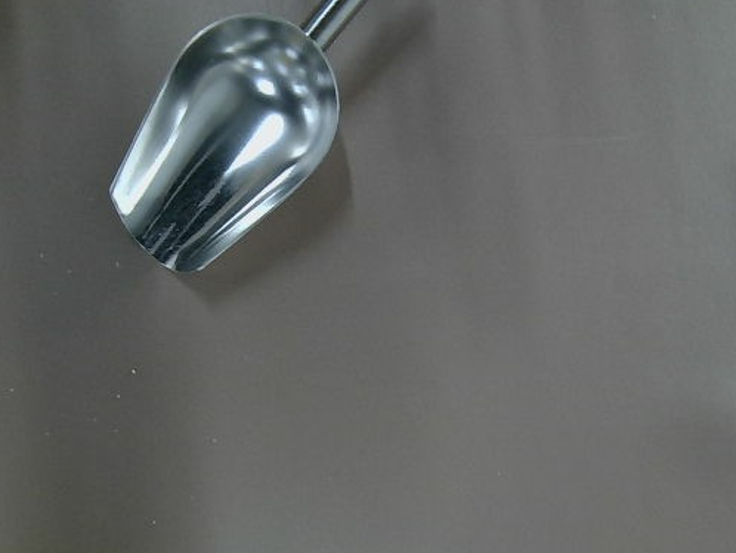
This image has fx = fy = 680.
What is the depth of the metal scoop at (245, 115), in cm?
37.4
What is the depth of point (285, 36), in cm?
37.3
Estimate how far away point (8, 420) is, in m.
0.391
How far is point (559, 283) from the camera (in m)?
0.406
